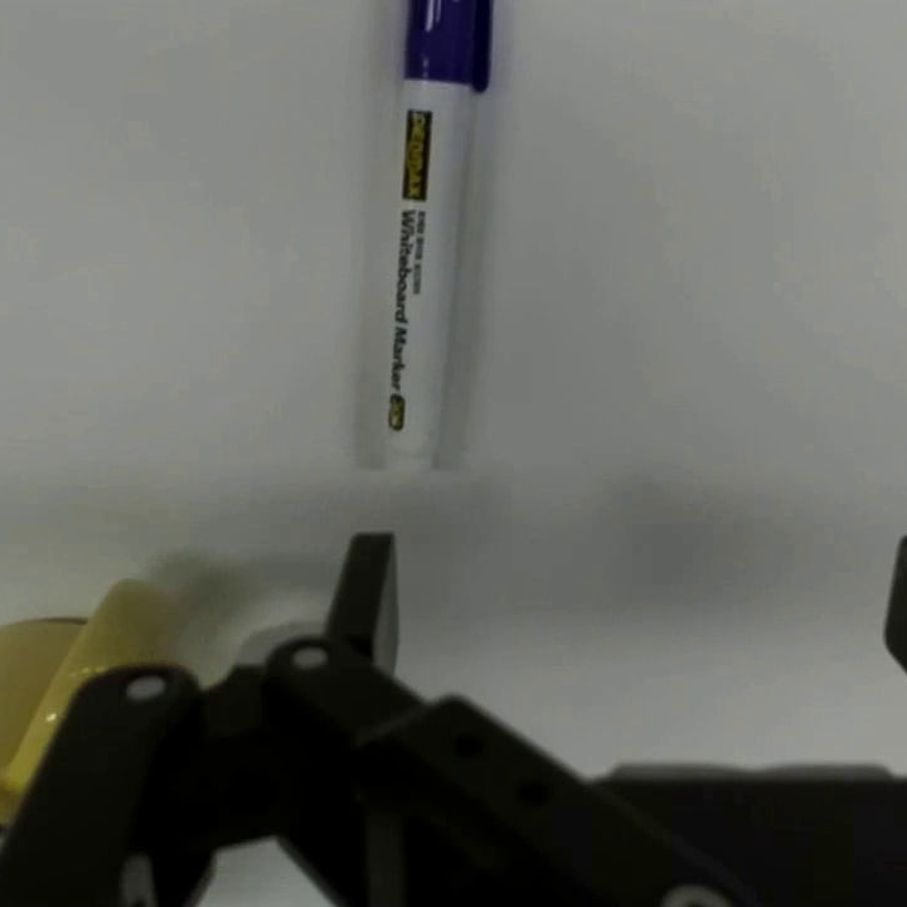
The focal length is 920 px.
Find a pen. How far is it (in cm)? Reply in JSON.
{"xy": [446, 45], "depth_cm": 20.5}
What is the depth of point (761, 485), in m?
0.26
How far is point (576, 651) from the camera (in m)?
0.27
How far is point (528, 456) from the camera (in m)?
0.25
